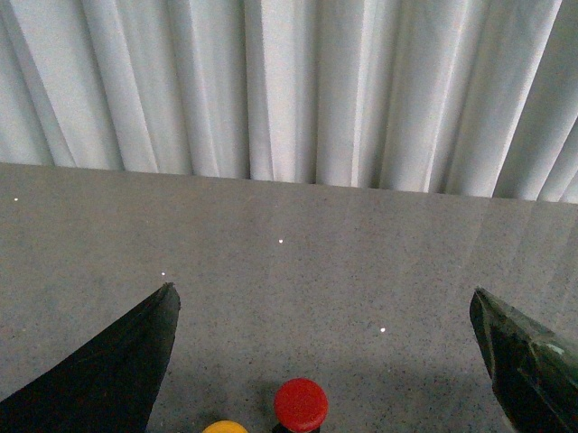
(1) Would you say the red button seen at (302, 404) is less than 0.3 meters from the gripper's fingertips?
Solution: yes
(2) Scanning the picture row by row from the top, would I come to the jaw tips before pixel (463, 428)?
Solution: yes
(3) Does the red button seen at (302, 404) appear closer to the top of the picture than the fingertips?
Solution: no
